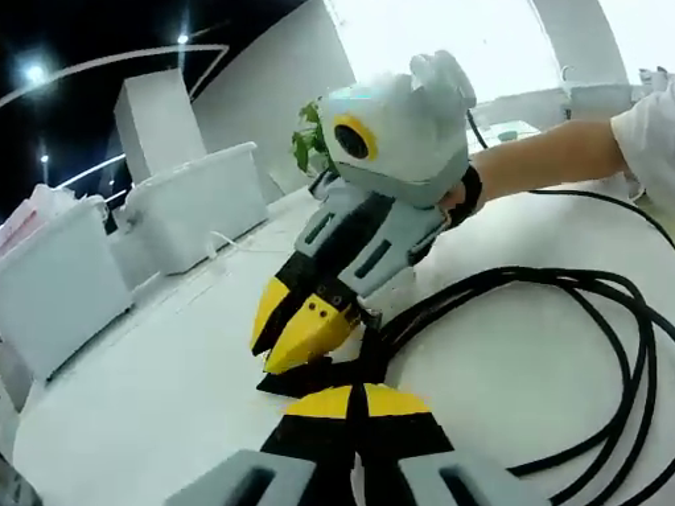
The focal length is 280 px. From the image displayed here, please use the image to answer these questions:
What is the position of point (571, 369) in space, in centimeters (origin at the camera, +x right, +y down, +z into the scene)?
(11.0, 5.6, 8.8)

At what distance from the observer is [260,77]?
2760mm

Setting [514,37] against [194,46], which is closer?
[514,37]

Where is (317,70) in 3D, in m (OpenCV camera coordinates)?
(-0.234, -1.829, 2.367)

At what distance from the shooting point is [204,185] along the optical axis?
647 millimetres

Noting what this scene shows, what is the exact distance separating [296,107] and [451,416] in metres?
3.13

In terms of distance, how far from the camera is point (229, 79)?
9.971 ft

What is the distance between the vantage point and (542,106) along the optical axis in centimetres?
152.6

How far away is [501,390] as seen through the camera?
102 millimetres

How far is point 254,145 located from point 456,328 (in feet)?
2.58

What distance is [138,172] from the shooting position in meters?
2.41

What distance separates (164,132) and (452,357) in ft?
10.39

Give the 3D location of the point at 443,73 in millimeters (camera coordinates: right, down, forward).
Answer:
(48, -84, 103)

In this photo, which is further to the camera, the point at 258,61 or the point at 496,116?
the point at 258,61

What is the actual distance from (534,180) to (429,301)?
153 mm

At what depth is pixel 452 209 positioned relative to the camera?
0.17m

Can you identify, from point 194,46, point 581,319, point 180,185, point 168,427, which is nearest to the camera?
point 581,319

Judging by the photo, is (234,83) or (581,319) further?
(234,83)

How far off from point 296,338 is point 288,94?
3.15 m

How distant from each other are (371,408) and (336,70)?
283.5 cm

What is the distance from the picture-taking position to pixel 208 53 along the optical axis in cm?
262.5

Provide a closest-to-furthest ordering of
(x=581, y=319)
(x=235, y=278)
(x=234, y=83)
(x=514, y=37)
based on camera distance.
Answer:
(x=581, y=319), (x=235, y=278), (x=514, y=37), (x=234, y=83)

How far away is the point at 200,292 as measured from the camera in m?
0.42
